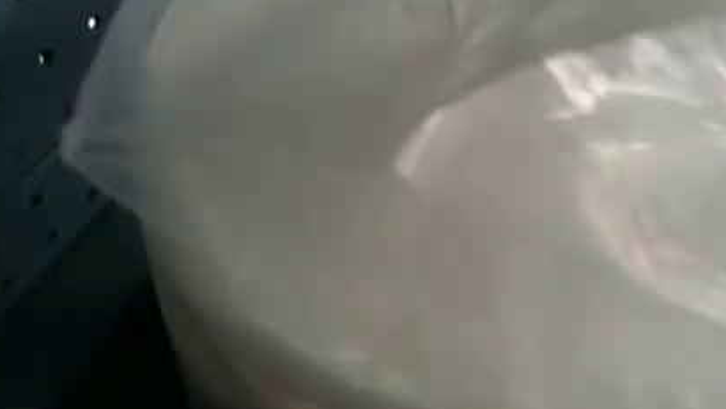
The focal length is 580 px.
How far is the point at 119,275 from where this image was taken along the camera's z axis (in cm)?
26.1

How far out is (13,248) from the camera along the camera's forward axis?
9.07 inches

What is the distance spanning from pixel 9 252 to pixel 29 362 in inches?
1.75

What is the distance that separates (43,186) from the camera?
233 millimetres

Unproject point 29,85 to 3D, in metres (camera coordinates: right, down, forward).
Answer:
(-0.121, -0.043, 0.209)

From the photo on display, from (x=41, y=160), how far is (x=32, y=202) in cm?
1.9

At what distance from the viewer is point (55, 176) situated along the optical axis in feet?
0.78

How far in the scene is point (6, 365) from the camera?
0.23 meters

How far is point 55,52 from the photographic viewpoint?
0.706 feet

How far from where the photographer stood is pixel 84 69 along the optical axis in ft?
0.76

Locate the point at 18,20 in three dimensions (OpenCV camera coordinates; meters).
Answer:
(-0.117, -0.062, 0.195)

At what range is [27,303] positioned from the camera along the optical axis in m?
0.24

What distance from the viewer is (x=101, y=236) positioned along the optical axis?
26.9cm

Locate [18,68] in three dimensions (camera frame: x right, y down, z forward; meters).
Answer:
(-0.120, -0.048, 0.202)
